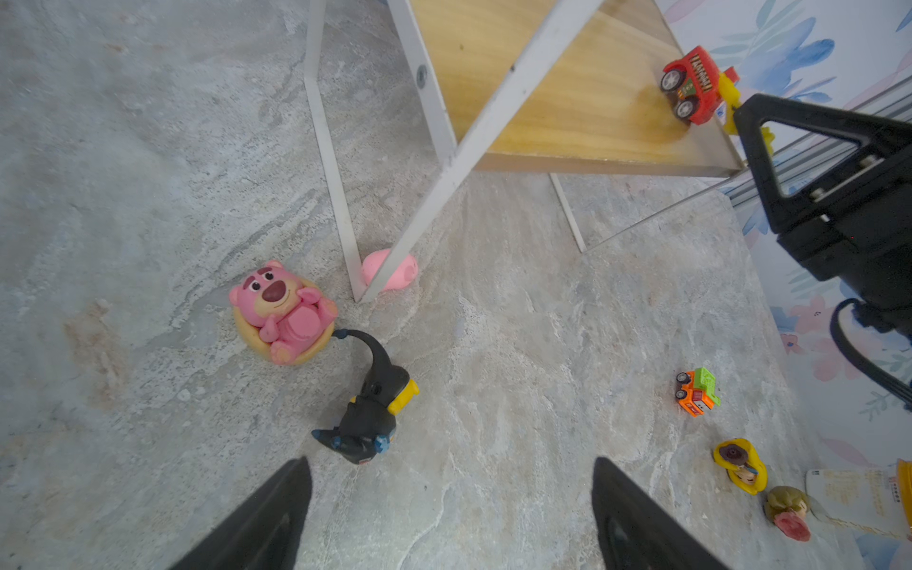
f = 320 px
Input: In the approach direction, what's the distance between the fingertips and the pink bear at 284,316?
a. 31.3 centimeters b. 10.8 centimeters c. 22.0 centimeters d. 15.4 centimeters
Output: b
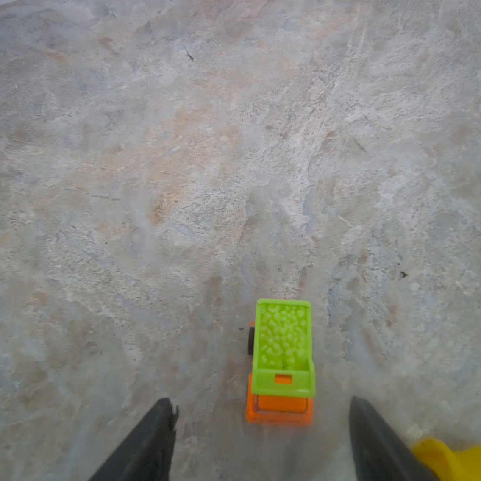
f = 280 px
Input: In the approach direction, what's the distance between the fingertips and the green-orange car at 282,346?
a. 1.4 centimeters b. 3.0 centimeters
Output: b
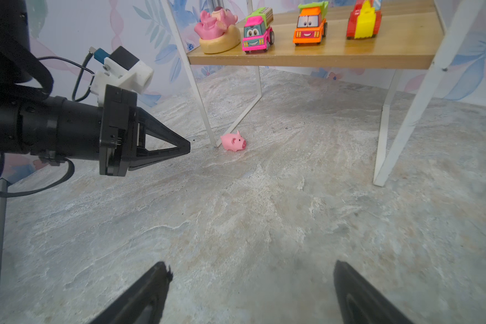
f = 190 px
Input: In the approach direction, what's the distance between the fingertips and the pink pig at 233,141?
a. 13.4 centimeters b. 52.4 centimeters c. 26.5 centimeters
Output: c
